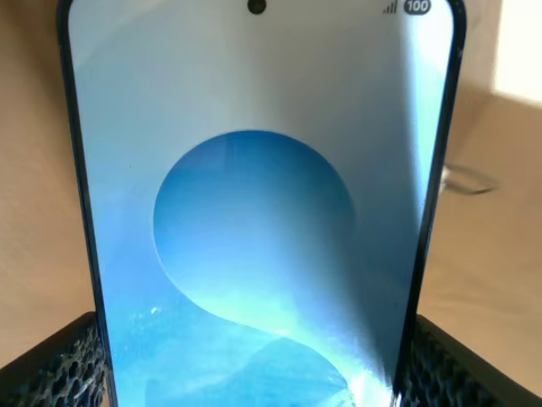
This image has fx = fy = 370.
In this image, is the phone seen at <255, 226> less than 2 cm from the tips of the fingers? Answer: nope
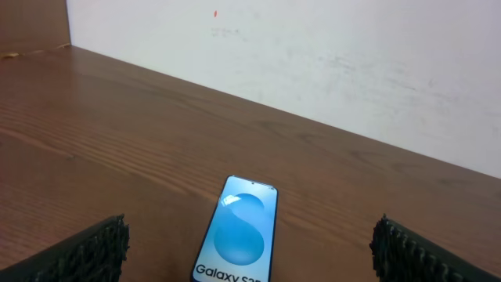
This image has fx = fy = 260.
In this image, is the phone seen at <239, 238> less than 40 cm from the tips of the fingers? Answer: yep
